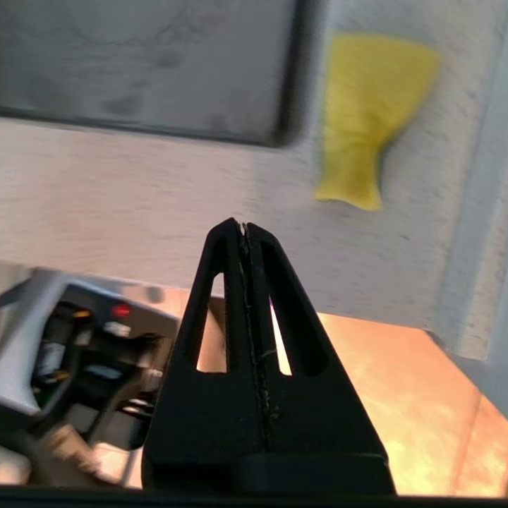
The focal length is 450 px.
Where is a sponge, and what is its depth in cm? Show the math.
Location: (370, 120)
Opposite edges: (350, 204), (388, 35)
Span in pixels = sqrt((388 - 350)^2 + (204 - 35)^2) = 173 px
True span ≈ 10.4 cm
Distance = focal length * true span / span in pixels = 450 * 10.4 / 173 = 27.1 cm
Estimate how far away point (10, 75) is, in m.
0.530
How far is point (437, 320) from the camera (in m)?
0.291
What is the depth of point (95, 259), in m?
0.319
